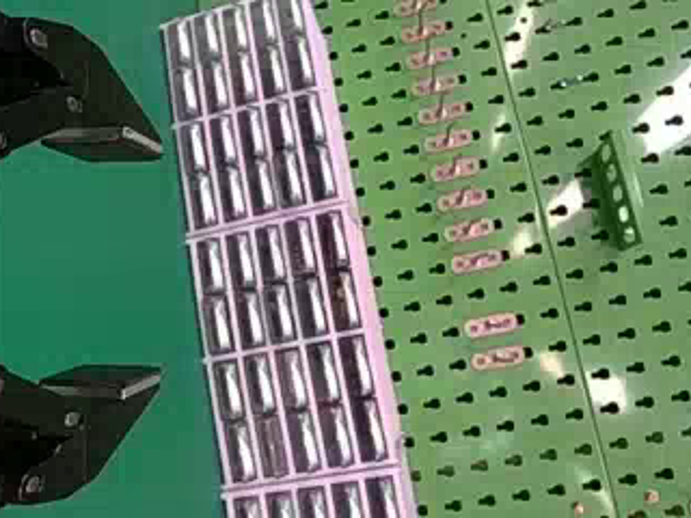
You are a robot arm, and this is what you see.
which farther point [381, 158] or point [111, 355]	Point [381, 158]
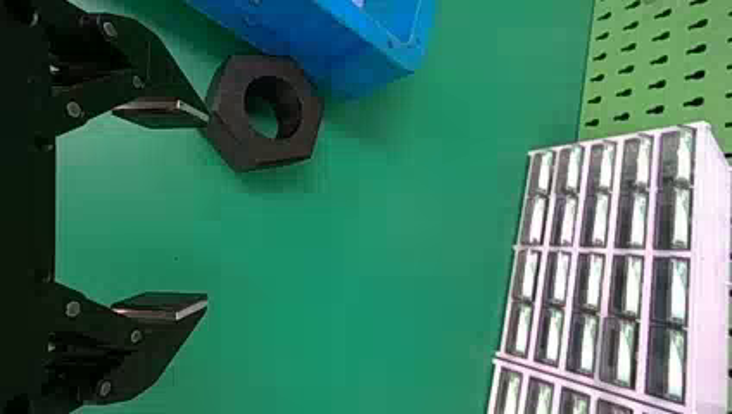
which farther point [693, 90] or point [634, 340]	Point [693, 90]
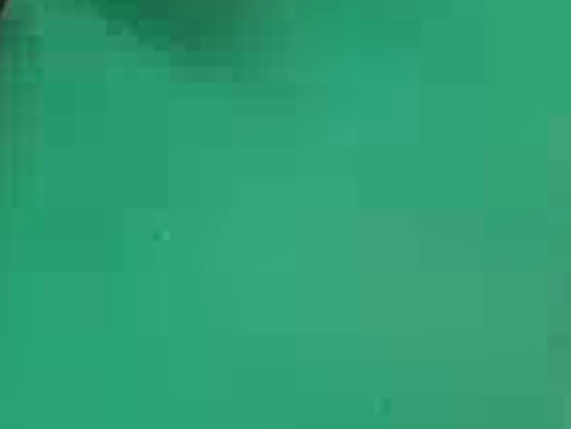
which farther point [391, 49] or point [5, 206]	Point [391, 49]
